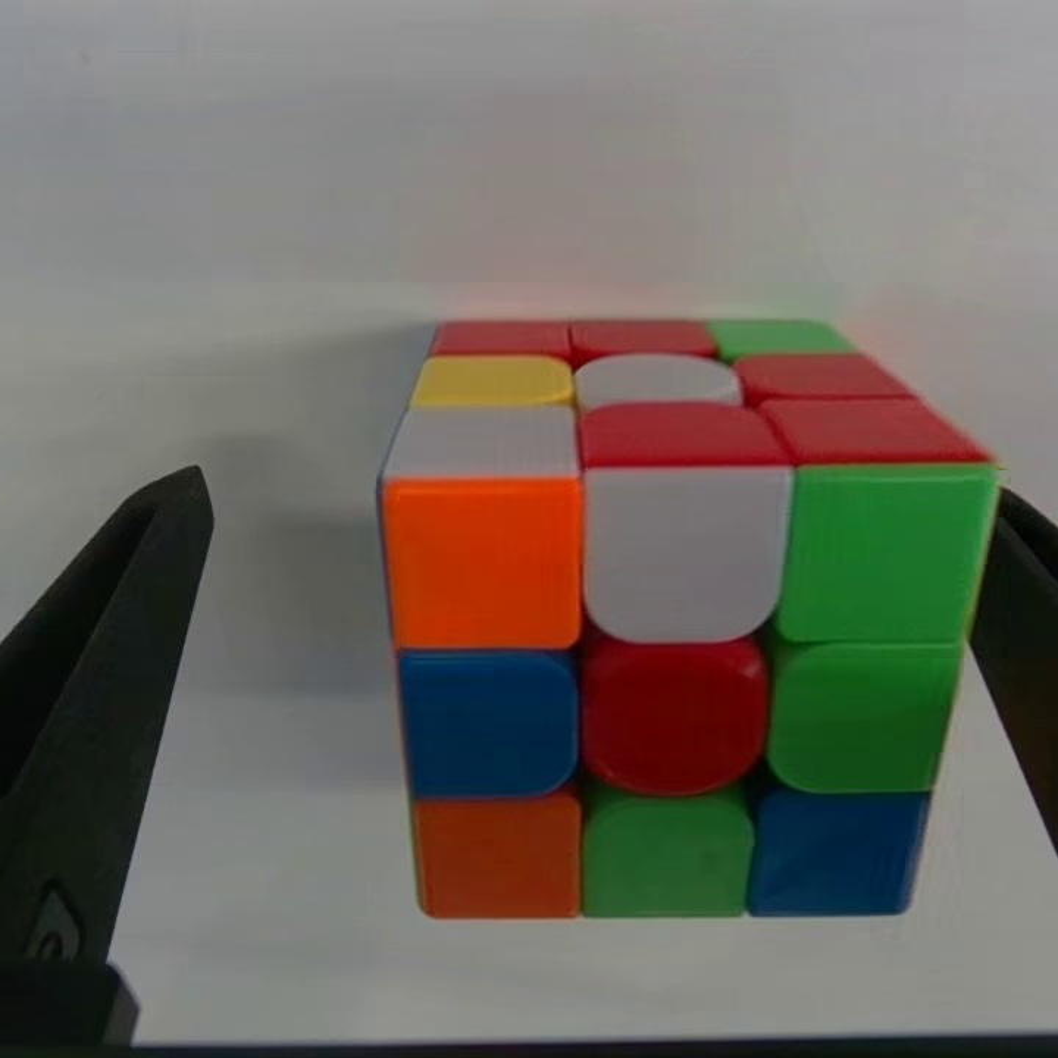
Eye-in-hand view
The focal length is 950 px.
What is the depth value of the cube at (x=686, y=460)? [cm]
8.5
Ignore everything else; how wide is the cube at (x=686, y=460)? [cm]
1.8
